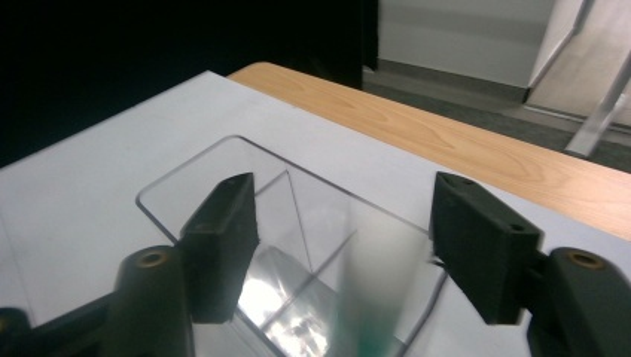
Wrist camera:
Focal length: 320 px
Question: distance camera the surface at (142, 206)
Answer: The surface at (142, 206) sits about 0.29 m away.

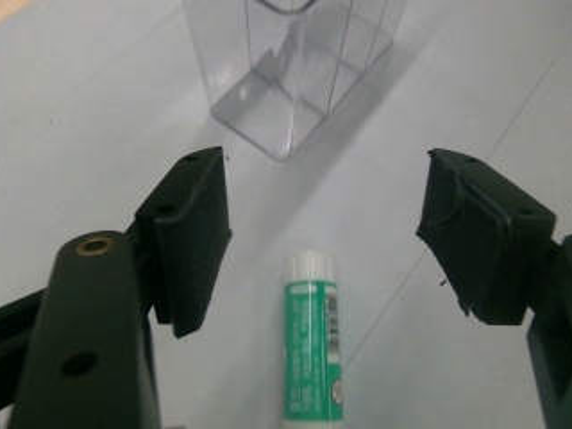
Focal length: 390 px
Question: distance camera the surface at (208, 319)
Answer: The surface at (208, 319) sits about 0.19 m away.

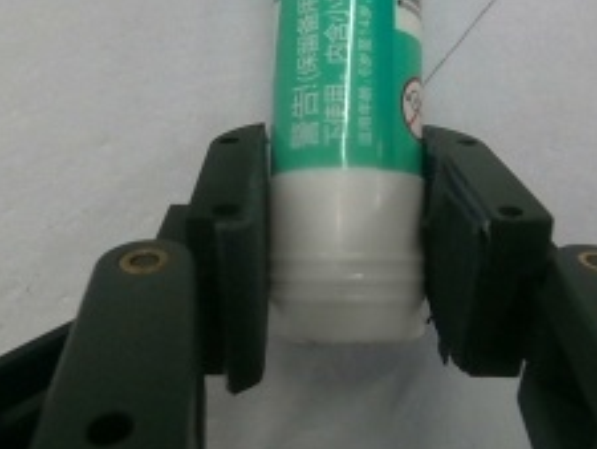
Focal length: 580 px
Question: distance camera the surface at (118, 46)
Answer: The surface at (118, 46) sits about 0.11 m away.

